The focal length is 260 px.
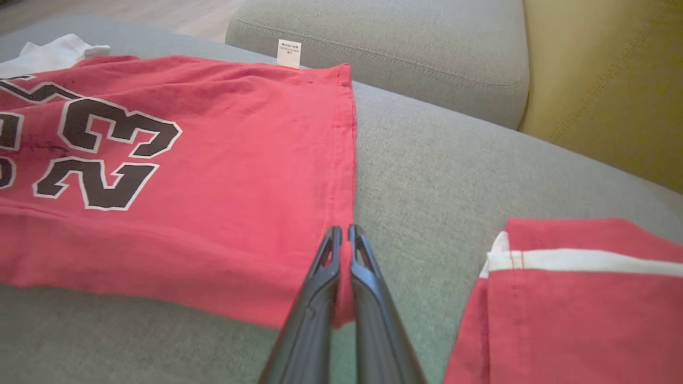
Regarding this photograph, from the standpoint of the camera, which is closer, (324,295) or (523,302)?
(324,295)

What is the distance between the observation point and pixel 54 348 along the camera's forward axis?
0.127 metres

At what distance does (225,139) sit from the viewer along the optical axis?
20.3 cm

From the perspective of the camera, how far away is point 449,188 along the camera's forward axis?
19.7cm

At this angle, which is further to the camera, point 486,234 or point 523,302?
point 486,234

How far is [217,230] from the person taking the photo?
0.500ft

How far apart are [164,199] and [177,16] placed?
1546 millimetres

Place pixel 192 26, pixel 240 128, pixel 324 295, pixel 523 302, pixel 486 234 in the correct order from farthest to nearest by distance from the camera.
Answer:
pixel 192 26 > pixel 240 128 > pixel 486 234 > pixel 523 302 > pixel 324 295

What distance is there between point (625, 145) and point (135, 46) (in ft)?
2.060

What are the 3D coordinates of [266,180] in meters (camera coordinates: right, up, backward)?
(-0.050, 0.022, -0.177)

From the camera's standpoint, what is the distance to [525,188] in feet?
0.680

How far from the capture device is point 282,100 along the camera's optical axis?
23.7cm

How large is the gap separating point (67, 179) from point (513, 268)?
11.28 inches

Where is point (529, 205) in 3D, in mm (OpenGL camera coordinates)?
(142, 6, -196)

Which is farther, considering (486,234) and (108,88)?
(108,88)

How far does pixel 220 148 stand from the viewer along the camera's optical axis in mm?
197

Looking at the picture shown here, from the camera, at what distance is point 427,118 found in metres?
0.259

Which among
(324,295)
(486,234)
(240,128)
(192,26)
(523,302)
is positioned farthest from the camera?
(192,26)

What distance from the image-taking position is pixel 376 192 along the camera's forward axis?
189mm

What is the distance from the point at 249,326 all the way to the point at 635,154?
489 millimetres

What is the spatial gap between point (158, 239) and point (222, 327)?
54 millimetres

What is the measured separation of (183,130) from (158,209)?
0.262 ft

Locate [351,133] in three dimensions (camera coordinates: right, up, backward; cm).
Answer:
(0.8, 6.5, -21.2)
